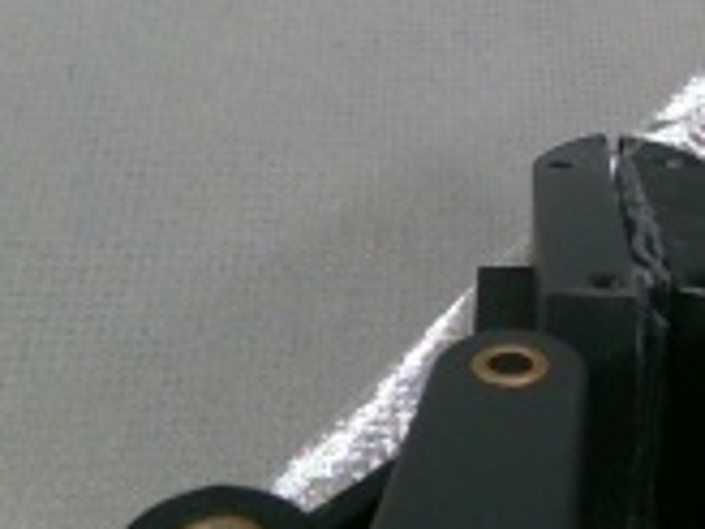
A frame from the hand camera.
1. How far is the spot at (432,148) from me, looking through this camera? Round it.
Looks like 14 centimetres.
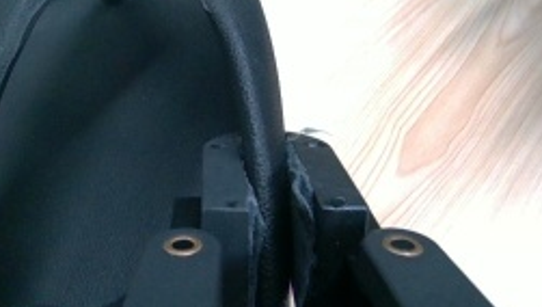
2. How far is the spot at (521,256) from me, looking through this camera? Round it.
Looks like 25 centimetres.
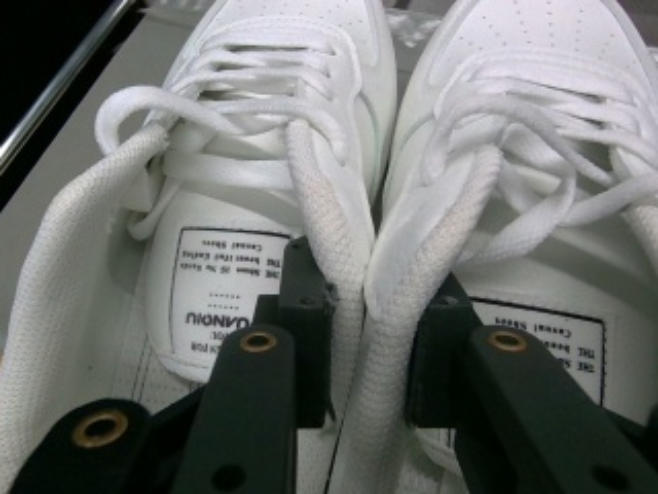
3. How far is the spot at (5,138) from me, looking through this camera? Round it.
Looks like 27 centimetres.
